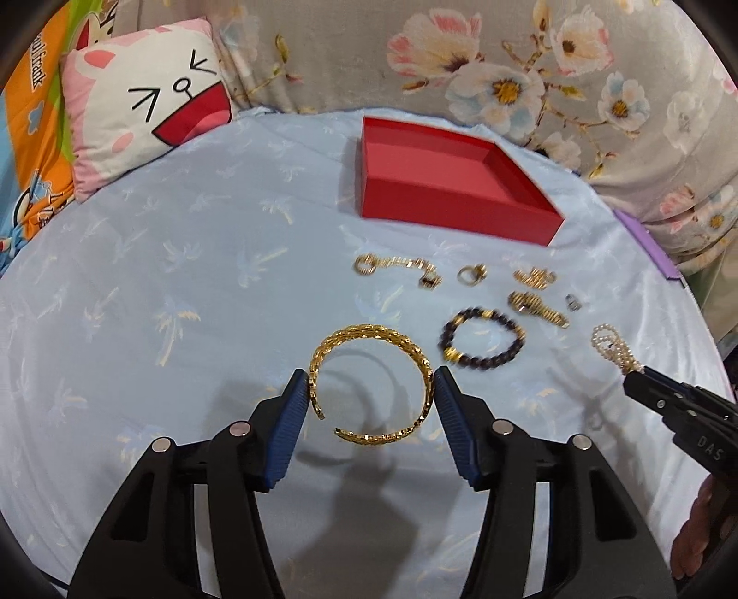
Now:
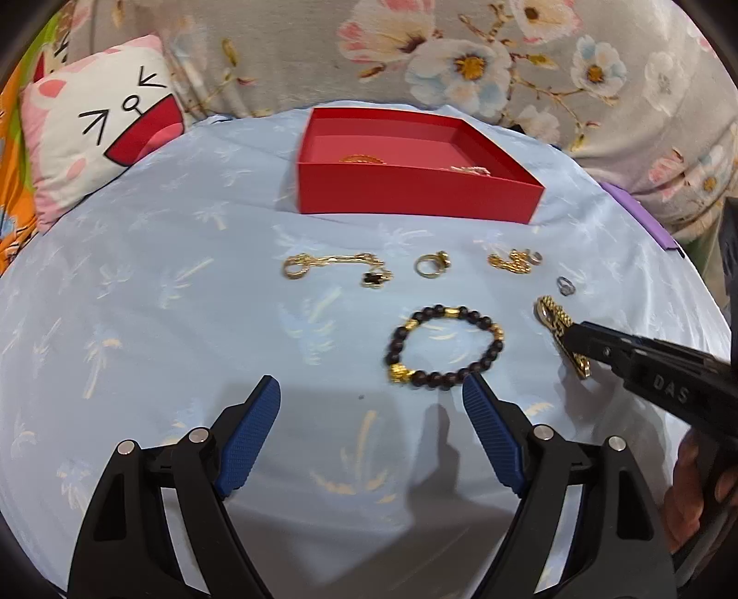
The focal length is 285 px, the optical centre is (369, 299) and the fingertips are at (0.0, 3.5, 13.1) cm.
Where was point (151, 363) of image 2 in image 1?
[235, 336]
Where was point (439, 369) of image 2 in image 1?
[479, 355]
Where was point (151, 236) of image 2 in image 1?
[216, 219]
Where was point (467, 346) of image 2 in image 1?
[497, 341]
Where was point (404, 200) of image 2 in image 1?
[450, 217]
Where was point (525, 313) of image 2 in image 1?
[540, 320]
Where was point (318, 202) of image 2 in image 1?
[378, 210]
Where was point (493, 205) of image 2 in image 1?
[520, 228]
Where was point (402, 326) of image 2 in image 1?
[451, 321]
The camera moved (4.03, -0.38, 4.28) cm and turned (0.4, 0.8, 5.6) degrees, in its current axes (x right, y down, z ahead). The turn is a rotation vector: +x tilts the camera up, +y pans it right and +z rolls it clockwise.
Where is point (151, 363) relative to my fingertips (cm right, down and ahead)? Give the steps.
Same point in image 1: (235, 336)
Lens distortion: too large to triangulate
Estimated depth ≈ 12.6 cm
Right of the camera ≈ -12.7 cm
Down from the camera ≈ 3.7 cm
Offset = (right, down, depth) - fingertips = (-12.7, 3.7, 12.6) - (0.0, 3.5, 13.1) = (-12.7, 0.2, -0.5) cm
Is that point where the fingertips would close? no
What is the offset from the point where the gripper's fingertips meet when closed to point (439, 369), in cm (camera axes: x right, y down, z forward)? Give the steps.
Same point in image 1: (479, 355)
Lens distortion: too large to triangulate
Estimated depth ≈ 14.6 cm
Right of the camera ≈ 3.8 cm
Down from the camera ≈ 3.8 cm
Offset = (right, down, depth) - fingertips = (3.8, 3.8, 14.6) - (0.0, 3.5, 13.1) = (3.8, 0.3, 1.5) cm
Is that point where the fingertips would close? maybe
